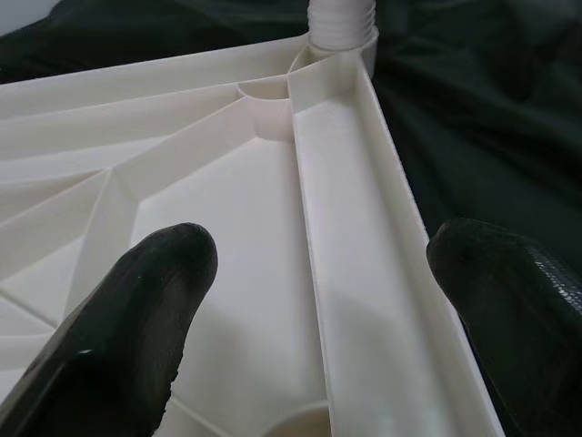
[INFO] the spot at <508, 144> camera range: 0.222 metres
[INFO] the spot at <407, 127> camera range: 0.240 metres
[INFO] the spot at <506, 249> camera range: 0.072 metres
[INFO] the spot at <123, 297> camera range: 0.063 metres
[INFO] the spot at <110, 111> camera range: 0.243 metres
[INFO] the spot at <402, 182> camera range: 0.171 metres
